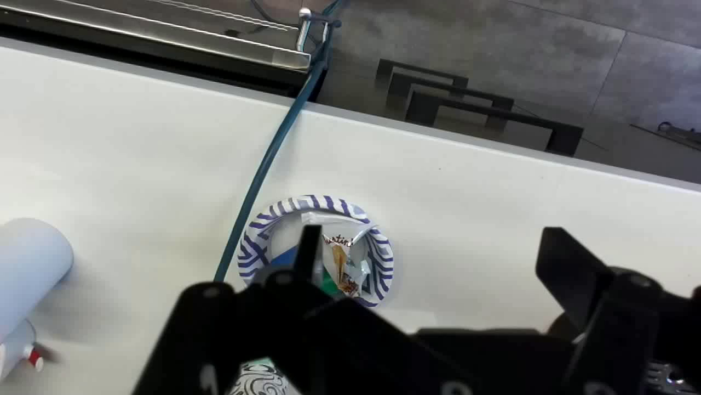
Input: Need depth of the bowl @ 385,259 from the camera. Tell me briefly.
Output: It's about 382 millimeters away.
Input: What depth does the camera see the white wrapper @ 340,240 at? Tell me briefly.
Output: I'd say 354 millimeters.
Input: Please give distance of the white wrapper @ 340,240 from the bowl @ 385,259. Tell me briefly.
Output: ~54 millimeters
Input: What's the z-distance of point 57,211 from the camera? Tell me briefly.
Output: 393 millimeters from the camera.
Input: Let me know how far beyond point 463,275 point 444,59 sits along the viewing direction. Tell me briefly.
Output: Point 444,59 is 1059 millimeters farther back.
Input: What is the depth value of point 314,82? Tell me briefly.
Output: Somewhere near 367 millimeters.
Input: Point 522,274 — depth? Tell me briefly.
Output: Its depth is about 433 millimeters.
Input: Please tell me the depth of point 569,261 as seen from the camera. Tell me briefly.
Output: That's 135 millimeters.
